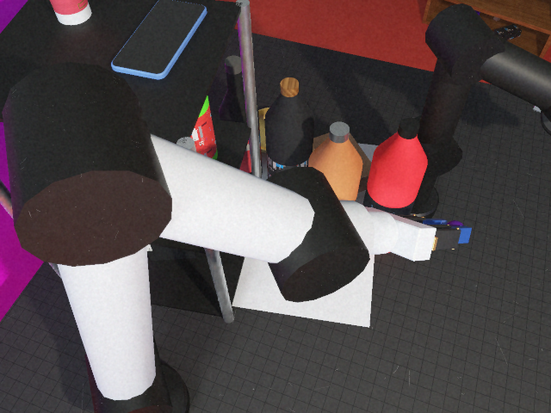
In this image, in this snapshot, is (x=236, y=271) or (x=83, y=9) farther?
(x=236, y=271)

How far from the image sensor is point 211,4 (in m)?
0.673

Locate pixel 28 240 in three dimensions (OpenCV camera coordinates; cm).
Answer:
(-16.0, 2.2, 32.3)

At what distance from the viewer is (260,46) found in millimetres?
1364

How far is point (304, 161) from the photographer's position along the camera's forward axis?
3.001ft

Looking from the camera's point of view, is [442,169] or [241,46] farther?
[442,169]

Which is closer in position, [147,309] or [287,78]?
[147,309]

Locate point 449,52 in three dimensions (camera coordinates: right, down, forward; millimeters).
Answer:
(242, -215, 691)

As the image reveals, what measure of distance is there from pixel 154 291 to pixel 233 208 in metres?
0.572

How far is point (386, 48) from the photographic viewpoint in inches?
95.11

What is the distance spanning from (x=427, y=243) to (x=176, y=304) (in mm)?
506

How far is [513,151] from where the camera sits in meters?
1.125

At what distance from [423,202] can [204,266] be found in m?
0.450

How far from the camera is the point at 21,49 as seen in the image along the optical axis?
24.62 inches

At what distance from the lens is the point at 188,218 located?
394 mm

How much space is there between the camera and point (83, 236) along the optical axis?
34.0cm

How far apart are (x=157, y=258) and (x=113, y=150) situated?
67.7 cm

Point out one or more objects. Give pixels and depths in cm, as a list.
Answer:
- phone (159, 39): 61.8 cm
- bottle (288, 130): 84.3 cm
